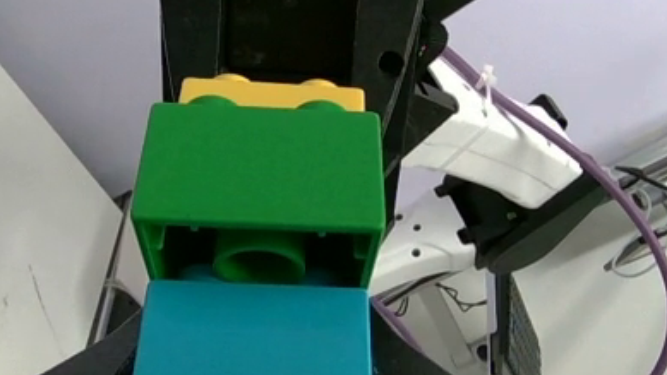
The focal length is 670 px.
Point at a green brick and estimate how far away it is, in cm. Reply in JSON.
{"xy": [282, 182], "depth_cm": 9.2}
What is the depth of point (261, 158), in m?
0.094
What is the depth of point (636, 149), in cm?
87.5
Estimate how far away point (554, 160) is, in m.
0.468
